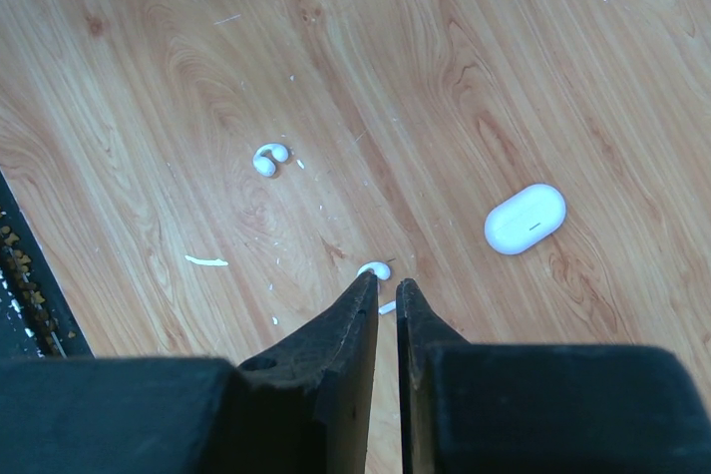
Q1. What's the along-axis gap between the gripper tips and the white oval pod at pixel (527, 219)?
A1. 5.3 in.

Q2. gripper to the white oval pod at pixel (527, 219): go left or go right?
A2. Looks like right.

